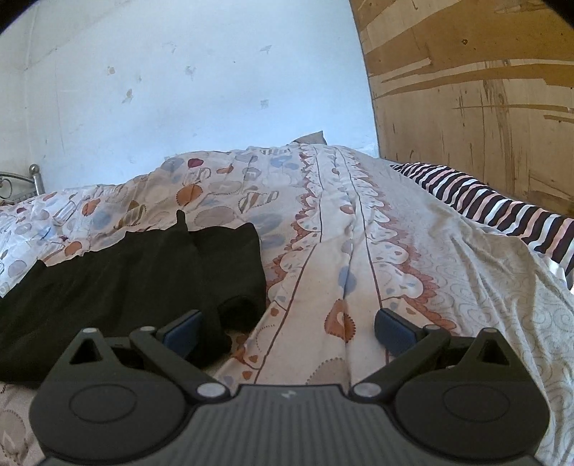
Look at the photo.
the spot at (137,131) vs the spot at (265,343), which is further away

The spot at (137,131).

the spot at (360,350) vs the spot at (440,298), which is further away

The spot at (440,298).

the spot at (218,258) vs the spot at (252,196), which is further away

The spot at (252,196).

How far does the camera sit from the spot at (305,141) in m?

1.147 meters.

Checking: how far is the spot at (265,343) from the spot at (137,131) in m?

1.592 meters.

